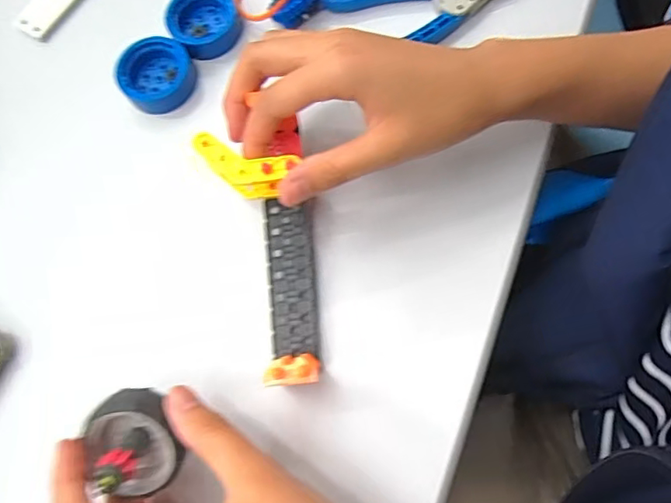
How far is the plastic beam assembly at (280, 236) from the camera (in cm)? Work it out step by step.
Edge pixels: (276, 132), (318, 380)
Physical size ≈ 13.6 cm
Size in pixels = √((318 - 276)² + (380 - 132)²) = 252 px
Focal length ≈ 560 px
Depth = focal length · physical size / size in pixels = 560 · 13.6 / 252 = 30.2 cm
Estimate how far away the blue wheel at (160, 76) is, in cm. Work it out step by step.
Edge pixels: (114, 76), (197, 76)
Physical size ≈ 5.6 cm
Size in pixels = 197 - 114 = 83 px
Depth = focal length · physical size / size in pixels = 560 · 5.6 / 83 = 37.8 cm
